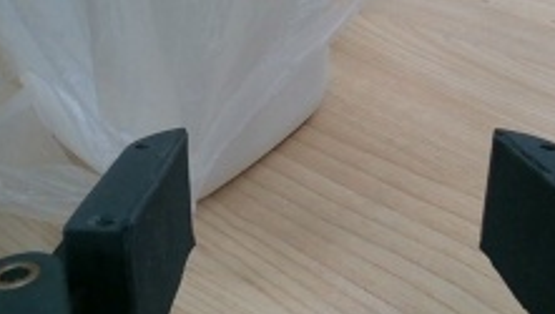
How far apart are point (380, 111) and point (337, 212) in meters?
0.063

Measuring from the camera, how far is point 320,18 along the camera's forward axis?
193 millimetres

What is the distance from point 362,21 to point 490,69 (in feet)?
0.254

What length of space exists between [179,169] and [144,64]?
71mm

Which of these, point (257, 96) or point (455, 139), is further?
point (455, 139)

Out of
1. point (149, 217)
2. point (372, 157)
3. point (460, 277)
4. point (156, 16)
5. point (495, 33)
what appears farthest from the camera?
point (495, 33)

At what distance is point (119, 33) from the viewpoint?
14.8cm

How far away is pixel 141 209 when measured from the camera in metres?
0.075

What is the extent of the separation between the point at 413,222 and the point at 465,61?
0.111 m

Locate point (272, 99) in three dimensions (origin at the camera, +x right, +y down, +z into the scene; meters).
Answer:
(-0.002, -0.021, 0.202)

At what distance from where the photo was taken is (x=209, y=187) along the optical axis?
203mm

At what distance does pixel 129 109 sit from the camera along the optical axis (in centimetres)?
16.5

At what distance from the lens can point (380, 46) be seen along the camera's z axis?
28.2 cm

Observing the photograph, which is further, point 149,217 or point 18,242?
point 18,242

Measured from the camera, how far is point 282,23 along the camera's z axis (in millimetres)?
179

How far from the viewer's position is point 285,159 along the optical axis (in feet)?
0.727

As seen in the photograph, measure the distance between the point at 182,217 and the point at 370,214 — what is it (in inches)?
4.45

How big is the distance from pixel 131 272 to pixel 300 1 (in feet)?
0.426

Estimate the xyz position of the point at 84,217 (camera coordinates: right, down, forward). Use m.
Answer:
(-0.025, 0.008, 0.073)

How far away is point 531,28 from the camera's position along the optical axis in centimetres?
28.5

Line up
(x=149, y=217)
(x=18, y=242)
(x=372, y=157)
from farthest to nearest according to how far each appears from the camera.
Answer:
(x=372, y=157) > (x=18, y=242) > (x=149, y=217)

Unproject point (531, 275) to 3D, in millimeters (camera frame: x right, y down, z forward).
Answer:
(40, 19, 86)

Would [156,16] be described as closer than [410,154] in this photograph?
Yes
